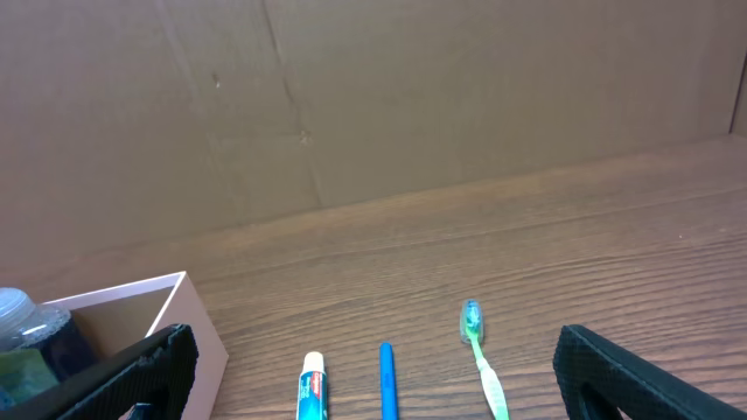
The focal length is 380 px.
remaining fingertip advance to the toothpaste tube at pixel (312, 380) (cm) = 14.2
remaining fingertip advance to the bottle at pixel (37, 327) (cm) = 15.6
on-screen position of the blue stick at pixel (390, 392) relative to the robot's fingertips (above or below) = below
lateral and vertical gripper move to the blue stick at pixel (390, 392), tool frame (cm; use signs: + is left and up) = -1.4, -17.1
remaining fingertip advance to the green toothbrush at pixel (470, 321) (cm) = 18.4
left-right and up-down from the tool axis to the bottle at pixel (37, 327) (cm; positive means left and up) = 26.2, -13.6
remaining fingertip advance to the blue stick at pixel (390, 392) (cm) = 12.7
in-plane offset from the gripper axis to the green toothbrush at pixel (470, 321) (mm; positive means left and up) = -85, -152
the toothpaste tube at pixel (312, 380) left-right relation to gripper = left
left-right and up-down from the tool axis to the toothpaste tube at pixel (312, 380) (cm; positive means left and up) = 4.6, -17.5
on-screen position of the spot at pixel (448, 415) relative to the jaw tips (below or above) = below
